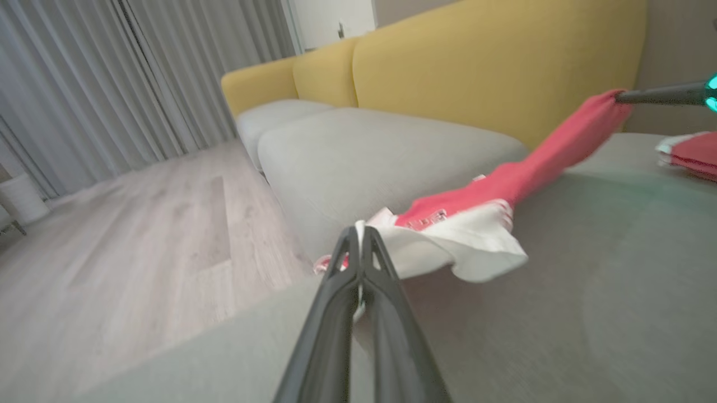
### Is pixel (571, 143) farther from the camera than pixel (78, 344), or is it the other way around? Answer in JSON.
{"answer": "pixel (78, 344)"}

### What's the distance to pixel (410, 130) from the camera position? Report lengths in millimeters. Answer in JSON.
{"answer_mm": 808}

### What depth would a depth sensor at the camera report for pixel (233, 176)? Report lengths in millimeters. Answer in JSON.
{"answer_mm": 1987}

### Checking: how far is pixel (633, 61) from my camera right now? Report lengths in millimeters. Answer in JSON.
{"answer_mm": 622}

### What's the distance to pixel (330, 76) from the camera position? Report lengths in millimeters. Answer in JSON.
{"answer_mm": 1662}

### From the viewpoint of this shot, is pixel (261, 252) under 1500mm away? Answer in JSON.
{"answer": true}

